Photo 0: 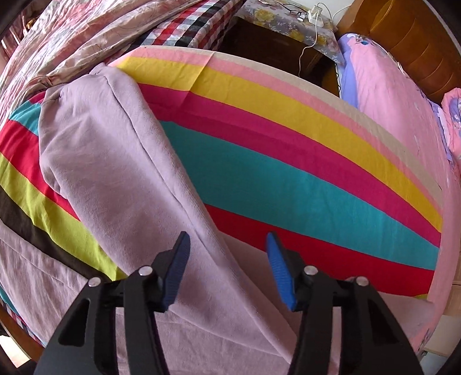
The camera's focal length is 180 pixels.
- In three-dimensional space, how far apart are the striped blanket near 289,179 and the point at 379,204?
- approx. 16.0 cm
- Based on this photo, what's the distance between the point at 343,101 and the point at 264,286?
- approx. 26.6 cm
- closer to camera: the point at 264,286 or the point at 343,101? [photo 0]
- the point at 264,286
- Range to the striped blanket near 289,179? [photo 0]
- approx. 18.6 cm
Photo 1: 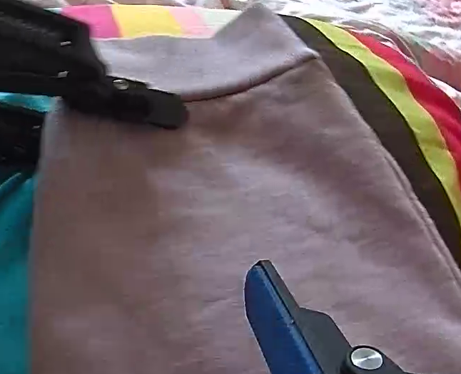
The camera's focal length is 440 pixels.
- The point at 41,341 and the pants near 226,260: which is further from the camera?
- the pants near 226,260
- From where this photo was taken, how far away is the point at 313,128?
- approx. 21.0 cm
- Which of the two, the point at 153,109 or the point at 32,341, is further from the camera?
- the point at 153,109
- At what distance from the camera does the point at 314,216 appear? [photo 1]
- approx. 19.3 cm
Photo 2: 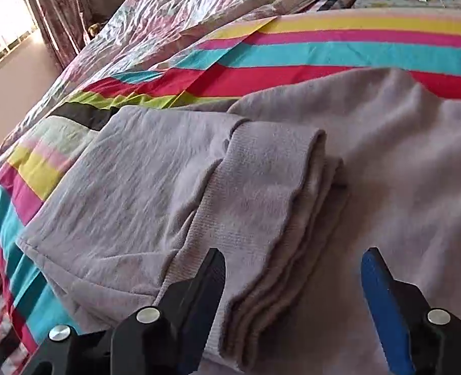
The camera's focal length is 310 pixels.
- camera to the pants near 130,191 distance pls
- approx. 23.1 cm
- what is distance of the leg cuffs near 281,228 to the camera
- approx. 14.9 cm
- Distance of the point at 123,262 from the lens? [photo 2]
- approx. 18.1 cm
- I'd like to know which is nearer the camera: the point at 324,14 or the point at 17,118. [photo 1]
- the point at 17,118
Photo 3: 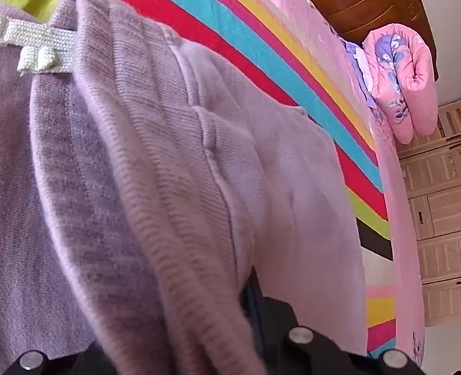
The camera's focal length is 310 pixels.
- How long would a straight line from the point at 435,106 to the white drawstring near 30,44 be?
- approx. 185.2 cm
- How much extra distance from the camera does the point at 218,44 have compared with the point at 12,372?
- approx. 21.9 cm
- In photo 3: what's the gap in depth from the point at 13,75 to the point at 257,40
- approx. 24.7 cm
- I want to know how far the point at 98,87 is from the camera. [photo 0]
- approx. 16.3 cm
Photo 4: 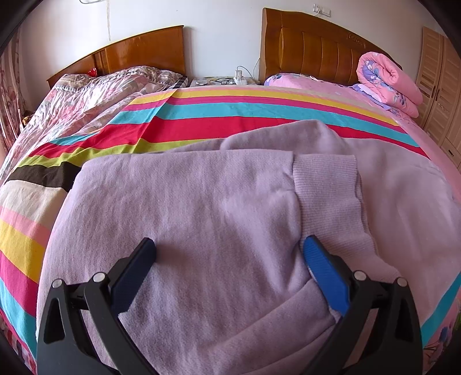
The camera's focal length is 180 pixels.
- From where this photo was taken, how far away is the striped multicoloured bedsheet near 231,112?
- approx. 27.5 cm
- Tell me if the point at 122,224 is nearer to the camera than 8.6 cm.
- no
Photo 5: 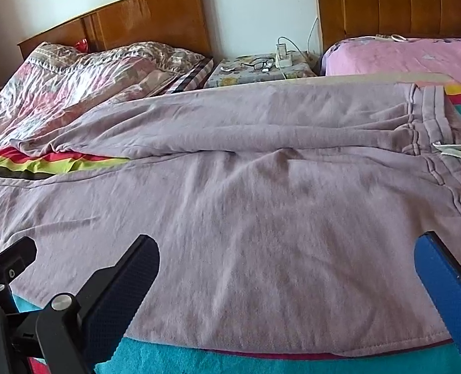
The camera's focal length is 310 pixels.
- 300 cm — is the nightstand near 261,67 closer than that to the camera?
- yes
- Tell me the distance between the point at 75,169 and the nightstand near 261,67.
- approx. 112.8 cm
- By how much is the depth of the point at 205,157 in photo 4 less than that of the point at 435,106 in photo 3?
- 128.3 cm
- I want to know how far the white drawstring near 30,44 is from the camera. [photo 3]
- approx. 9.7 cm
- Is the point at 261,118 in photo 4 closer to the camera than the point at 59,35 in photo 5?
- yes
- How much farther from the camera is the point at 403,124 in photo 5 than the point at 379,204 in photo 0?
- 16.7 cm
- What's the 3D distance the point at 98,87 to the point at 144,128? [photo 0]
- approx. 11.9 cm
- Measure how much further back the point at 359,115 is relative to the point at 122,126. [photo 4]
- approx. 7.6 cm
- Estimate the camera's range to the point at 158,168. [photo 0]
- approx. 14.6 cm
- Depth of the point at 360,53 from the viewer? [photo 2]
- approx. 30.8 cm
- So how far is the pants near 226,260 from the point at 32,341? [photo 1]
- approx. 7.9 cm
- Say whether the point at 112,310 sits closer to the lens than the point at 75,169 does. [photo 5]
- yes
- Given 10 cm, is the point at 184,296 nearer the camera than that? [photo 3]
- yes
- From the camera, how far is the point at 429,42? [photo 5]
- approx. 105.7 cm
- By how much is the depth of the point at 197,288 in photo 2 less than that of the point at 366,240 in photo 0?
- 9.6 cm
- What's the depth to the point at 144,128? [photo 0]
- approx. 15.0 cm
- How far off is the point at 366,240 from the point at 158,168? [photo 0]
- approx. 26.6 cm
